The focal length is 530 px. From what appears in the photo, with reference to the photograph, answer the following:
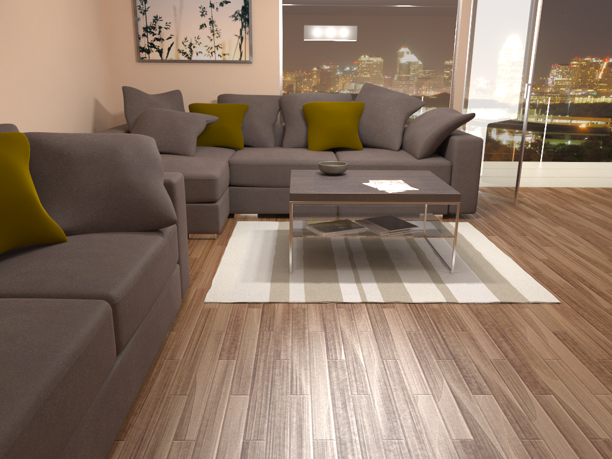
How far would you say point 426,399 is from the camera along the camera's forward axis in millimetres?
2212

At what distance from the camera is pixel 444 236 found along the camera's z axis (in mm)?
3525

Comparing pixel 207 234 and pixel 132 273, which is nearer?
pixel 132 273

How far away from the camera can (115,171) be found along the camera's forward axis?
101 inches

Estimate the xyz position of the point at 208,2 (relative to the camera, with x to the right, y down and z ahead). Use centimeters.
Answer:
(-105, -244, 570)

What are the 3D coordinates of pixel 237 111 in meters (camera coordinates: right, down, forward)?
(-0.70, -1.21, 5.46)

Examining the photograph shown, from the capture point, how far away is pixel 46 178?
8.09 feet

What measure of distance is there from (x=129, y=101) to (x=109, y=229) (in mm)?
2962

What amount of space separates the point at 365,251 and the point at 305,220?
54 cm

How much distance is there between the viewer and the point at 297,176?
395 cm

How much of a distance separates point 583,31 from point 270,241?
7746 mm

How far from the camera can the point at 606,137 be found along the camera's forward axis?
9337 millimetres

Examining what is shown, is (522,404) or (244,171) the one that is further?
(244,171)

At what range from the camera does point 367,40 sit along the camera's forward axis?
588 cm

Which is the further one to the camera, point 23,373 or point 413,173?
point 413,173

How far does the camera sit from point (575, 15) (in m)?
9.00

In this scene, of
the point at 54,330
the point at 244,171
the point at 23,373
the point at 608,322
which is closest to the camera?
the point at 23,373

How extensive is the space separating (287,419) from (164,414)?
49 centimetres

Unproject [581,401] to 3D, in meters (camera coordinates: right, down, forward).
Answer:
(1.14, 0.72, 2.20)

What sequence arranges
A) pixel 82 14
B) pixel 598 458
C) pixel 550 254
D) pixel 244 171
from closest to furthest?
pixel 598 458, pixel 550 254, pixel 244 171, pixel 82 14

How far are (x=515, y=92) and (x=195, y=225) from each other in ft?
11.5

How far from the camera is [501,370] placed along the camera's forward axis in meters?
2.44

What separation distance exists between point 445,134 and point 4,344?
4151 mm
